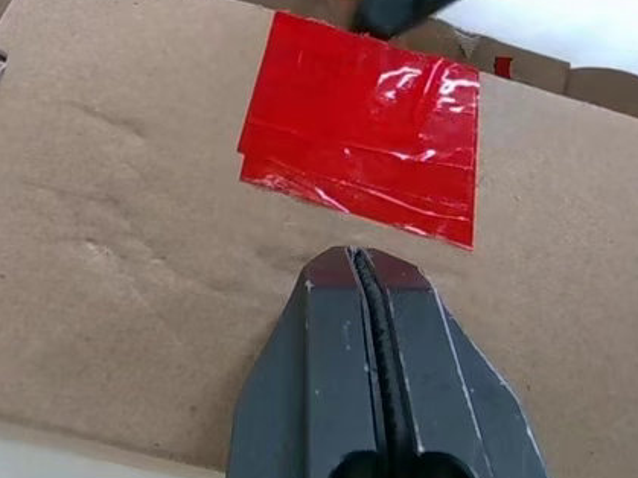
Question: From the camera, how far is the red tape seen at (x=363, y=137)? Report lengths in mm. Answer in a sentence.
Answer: From where the picture was taken, the red tape seen at (x=363, y=137) is about 117 mm away.

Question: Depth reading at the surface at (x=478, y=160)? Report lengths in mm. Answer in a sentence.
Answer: The camera sees the surface at (x=478, y=160) at a depth of 118 mm.

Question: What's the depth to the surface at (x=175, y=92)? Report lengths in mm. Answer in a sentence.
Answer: The range from the camera to the surface at (x=175, y=92) is 113 mm.

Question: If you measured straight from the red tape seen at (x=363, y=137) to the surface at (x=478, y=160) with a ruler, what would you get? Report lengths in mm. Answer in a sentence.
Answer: Taking depth into account, the red tape seen at (x=363, y=137) and the surface at (x=478, y=160) are 23 mm apart.

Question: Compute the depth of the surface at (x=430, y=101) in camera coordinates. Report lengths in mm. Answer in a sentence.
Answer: The camera sees the surface at (x=430, y=101) at a depth of 122 mm.

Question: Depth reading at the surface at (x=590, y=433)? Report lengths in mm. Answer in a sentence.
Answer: Looking through the camera, the surface at (x=590, y=433) is about 99 mm away.

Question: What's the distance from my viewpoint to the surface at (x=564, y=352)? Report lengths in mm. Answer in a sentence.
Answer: The estimated depth of the surface at (x=564, y=352) from the camera is 105 mm.

